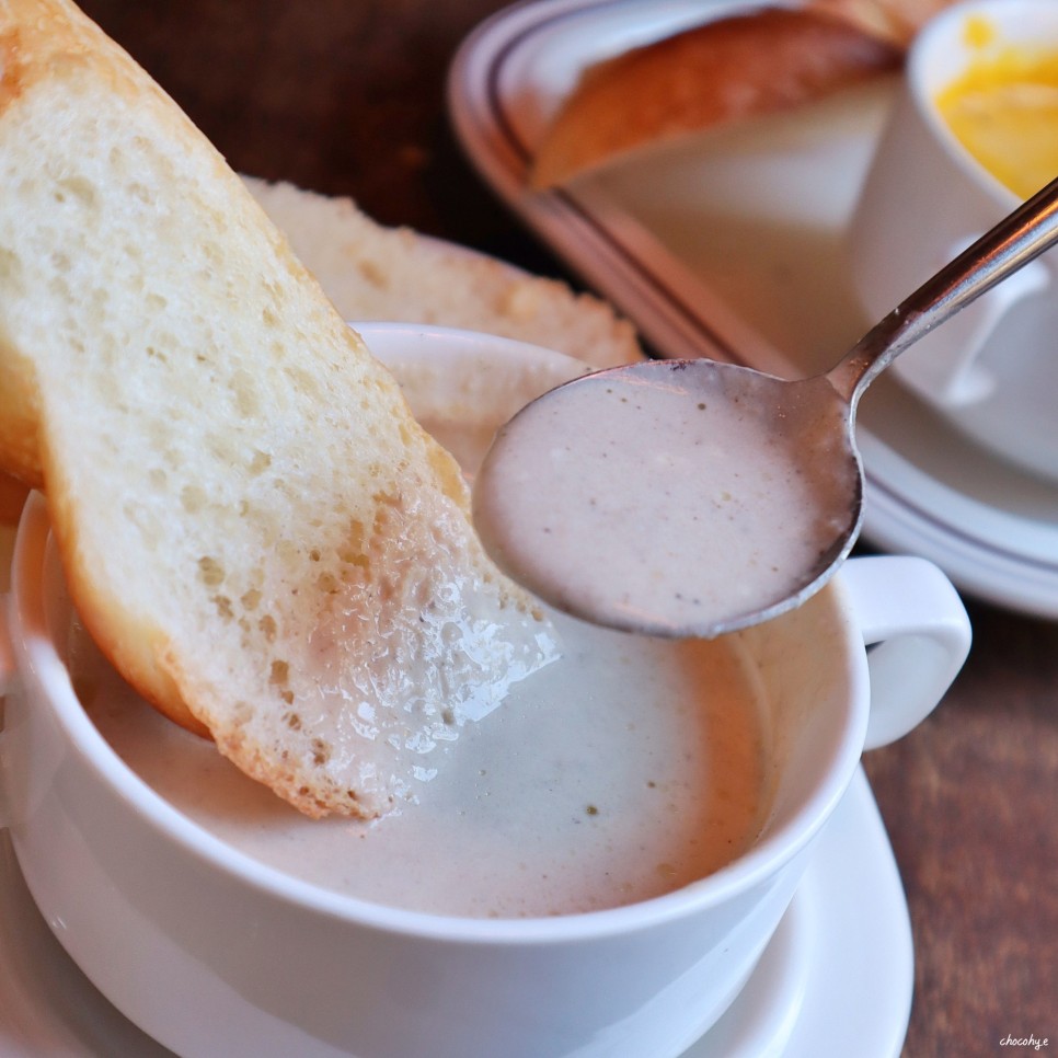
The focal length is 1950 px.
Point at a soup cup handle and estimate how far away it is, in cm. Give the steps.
Position in the image: (906, 639)
Edges: (901, 555), (908, 731)
Size in the image = sqrt((908 - 901)**2 + (731 - 555)**2) = 176 px
True size ~ 2.2 cm
Distance = focal length * true size / size in the image = 1950 * 2.2 / 176 = 24.4 cm
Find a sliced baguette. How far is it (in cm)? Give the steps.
Position in the image: (436, 279)
Edges: (249, 187), (640, 352)
Size in the image = sqrt((640 - 249)**2 + (352 - 187)**2) = 424 px
True size ~ 7.4 cm
Distance = focal length * true size / size in the image = 1950 * 7.4 / 424 = 34.0 cm
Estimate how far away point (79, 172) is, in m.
0.22
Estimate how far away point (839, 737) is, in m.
0.23
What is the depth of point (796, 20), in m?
0.41
